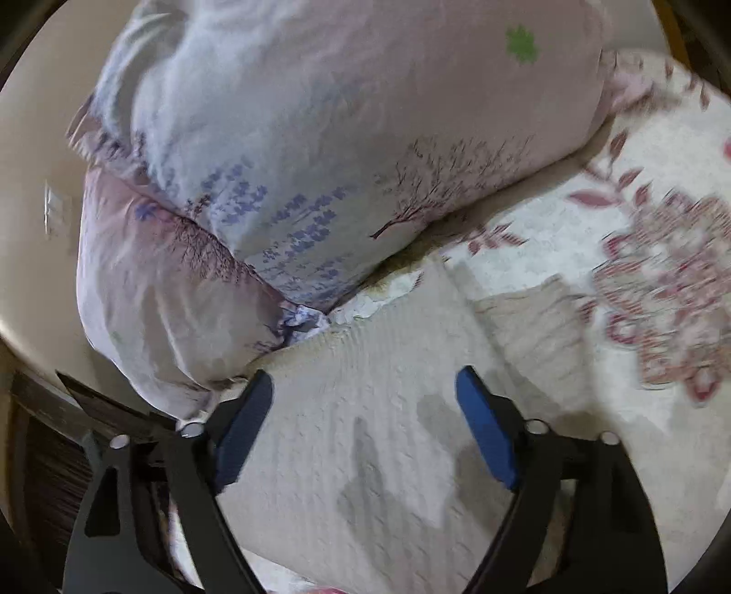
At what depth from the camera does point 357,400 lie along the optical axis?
0.721 ft

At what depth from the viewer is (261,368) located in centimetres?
34.3

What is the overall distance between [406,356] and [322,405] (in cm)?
10.1

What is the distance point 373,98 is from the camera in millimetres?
123

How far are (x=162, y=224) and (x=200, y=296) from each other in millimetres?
91

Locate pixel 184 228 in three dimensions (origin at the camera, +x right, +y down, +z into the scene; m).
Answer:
(-0.187, -0.075, 0.247)

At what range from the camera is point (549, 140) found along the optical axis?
142mm

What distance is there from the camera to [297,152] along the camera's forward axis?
0.148 m

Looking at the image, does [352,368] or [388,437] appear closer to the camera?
[388,437]

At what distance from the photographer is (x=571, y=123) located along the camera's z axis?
0.419 feet

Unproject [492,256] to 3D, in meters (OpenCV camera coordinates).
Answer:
(0.095, -0.032, 0.188)

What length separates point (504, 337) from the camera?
15.4 cm

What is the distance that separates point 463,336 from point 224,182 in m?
0.195

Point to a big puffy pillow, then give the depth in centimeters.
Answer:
[343,136], 14.2 centimeters

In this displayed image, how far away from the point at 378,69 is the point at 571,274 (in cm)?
16.2

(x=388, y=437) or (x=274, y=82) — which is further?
(x=388, y=437)

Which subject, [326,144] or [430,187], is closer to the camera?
[326,144]

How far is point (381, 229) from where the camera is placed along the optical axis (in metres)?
0.208
